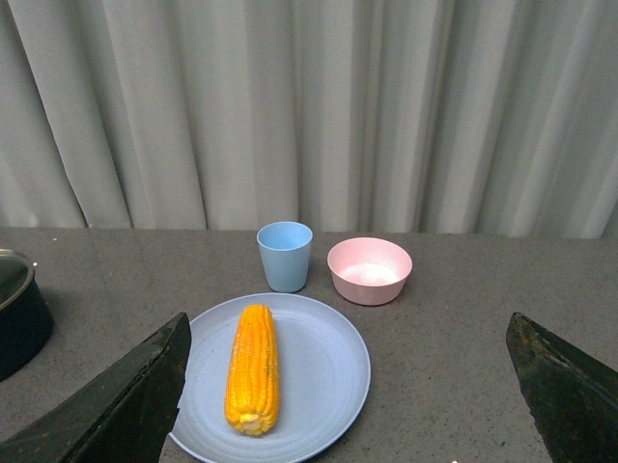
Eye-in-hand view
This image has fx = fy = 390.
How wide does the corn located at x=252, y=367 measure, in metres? 0.05
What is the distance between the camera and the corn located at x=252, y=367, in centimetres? 38
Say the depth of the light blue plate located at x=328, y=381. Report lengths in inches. 16
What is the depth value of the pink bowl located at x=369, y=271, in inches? 23
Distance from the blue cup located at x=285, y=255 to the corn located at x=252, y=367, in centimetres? 17
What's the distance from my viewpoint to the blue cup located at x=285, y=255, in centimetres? 51
